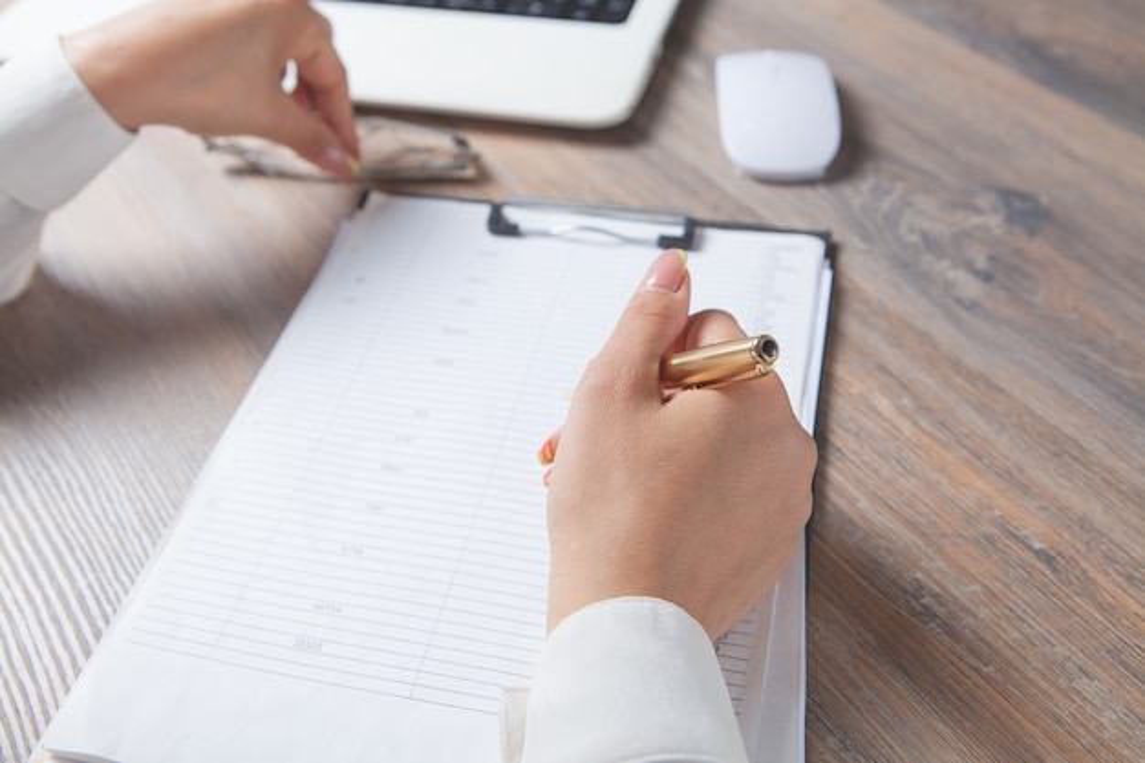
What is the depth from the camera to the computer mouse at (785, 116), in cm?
68.6
